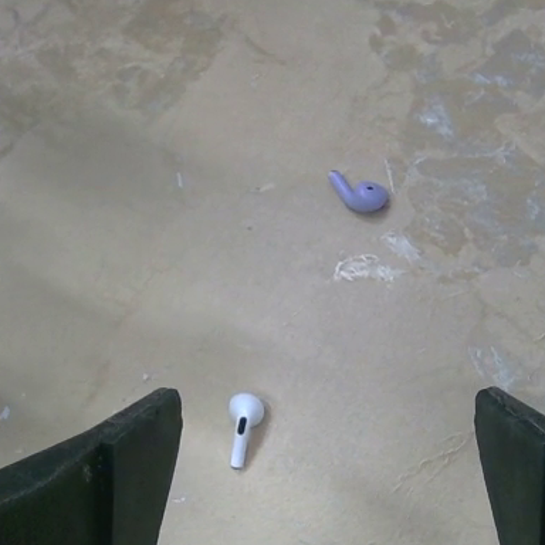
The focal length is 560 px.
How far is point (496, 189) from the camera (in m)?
0.265
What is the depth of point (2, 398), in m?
0.285
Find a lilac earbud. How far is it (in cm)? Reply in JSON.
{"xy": [368, 197], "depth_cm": 26.5}
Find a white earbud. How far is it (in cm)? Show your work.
Location: (247, 410)
Edge pixels: (246, 393), (246, 453)
Size in pixels = 453 - 393 = 60 px
Physical size: about 2.6 cm
Depth = focal length * physical size / size in pixels = 560 * 2.6 / 60 = 24.3 cm
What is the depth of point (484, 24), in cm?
29.4
